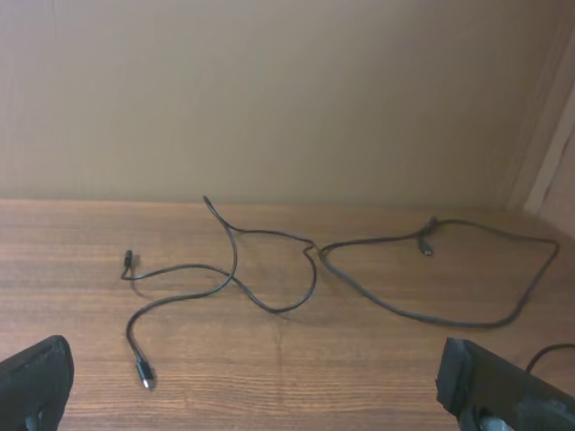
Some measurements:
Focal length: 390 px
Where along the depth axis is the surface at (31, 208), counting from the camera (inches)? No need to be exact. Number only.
22
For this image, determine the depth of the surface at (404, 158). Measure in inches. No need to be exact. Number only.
26
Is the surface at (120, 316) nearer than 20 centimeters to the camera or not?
No
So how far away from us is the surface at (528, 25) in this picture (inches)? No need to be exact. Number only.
23
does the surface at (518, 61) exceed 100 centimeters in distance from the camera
No
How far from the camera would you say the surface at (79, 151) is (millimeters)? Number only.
578
